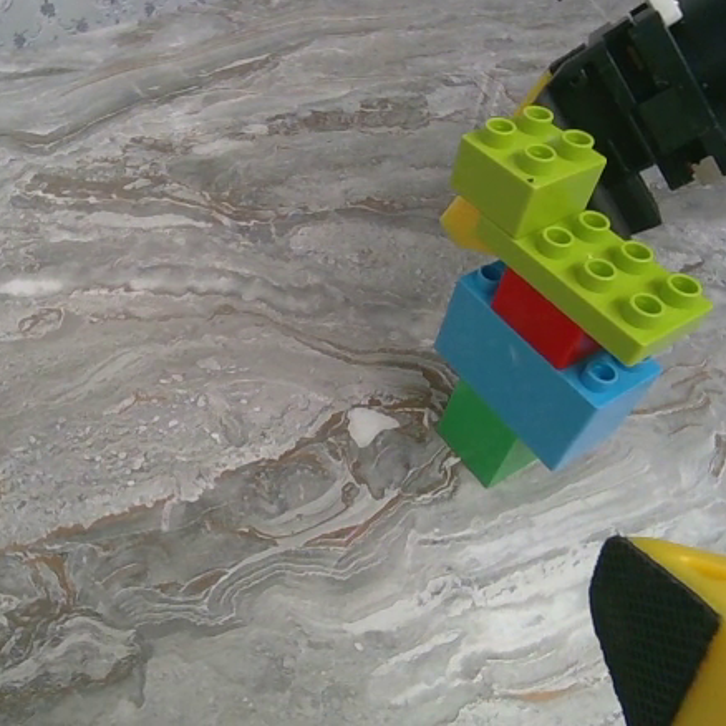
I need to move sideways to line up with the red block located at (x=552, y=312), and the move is 8.2 cm right.
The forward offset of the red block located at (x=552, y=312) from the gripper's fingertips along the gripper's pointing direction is 11.0 cm.
